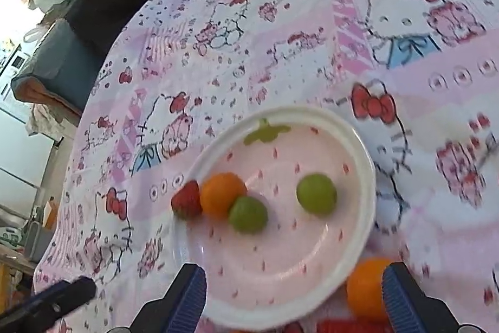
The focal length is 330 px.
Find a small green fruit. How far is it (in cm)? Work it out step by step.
Position in the image: (317, 193)
Opposite edges: (316, 173), (316, 215)
Apparent span = 215 - 173 = 42 px
Actual span ~ 3.2 cm
Depth = focal length * actual span / apparent span = 330 * 3.2 / 42 = 25.1 cm
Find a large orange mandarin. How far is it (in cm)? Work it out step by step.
Position in the image: (218, 193)
Opposite edges: (204, 213), (236, 174)
Apparent span = sqrt((236 - 204)**2 + (213 - 174)**2) = 50 px
Actual span ~ 4.5 cm
Depth = focal length * actual span / apparent span = 330 * 4.5 / 50 = 29.7 cm
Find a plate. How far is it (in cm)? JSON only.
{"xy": [272, 276], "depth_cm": 26.7}
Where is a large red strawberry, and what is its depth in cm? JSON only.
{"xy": [185, 200], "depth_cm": 29.5}
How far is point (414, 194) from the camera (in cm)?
23.0
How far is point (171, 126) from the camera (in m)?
0.386
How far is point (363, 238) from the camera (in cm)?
21.7
